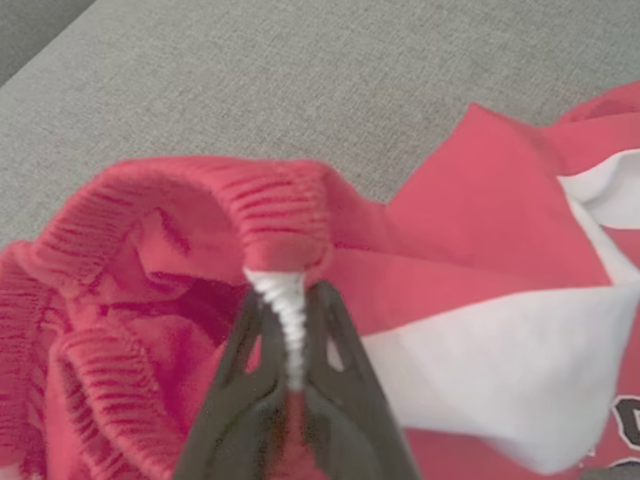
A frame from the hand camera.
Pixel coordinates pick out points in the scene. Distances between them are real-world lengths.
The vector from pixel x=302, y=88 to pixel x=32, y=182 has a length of 5.1 in.
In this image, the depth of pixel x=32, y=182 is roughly 9.9 in.
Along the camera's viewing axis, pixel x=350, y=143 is 9.5 in out.
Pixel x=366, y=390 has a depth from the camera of 3.1 in.
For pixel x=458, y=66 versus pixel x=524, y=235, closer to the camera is pixel x=524, y=235.
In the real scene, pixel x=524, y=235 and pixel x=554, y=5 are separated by 7.3 in, point to point.
